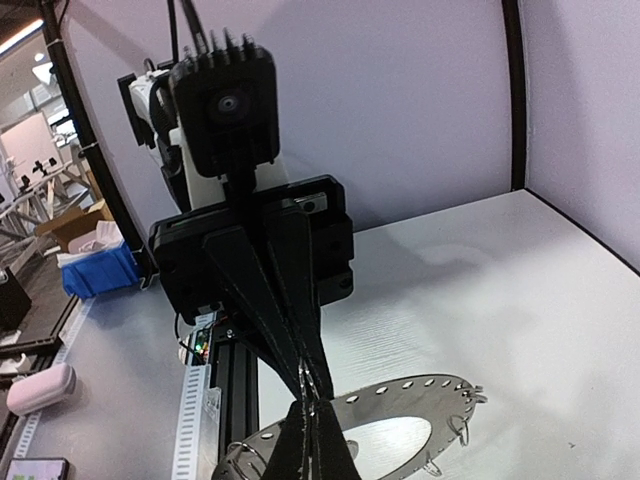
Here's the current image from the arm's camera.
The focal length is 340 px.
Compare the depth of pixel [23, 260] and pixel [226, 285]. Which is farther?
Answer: Pixel [23, 260] is farther.
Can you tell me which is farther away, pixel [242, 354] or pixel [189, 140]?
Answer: The more distant is pixel [242, 354].
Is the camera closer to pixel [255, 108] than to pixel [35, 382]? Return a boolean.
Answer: true
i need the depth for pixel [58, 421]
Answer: Pixel [58, 421] sits about 450 mm away.
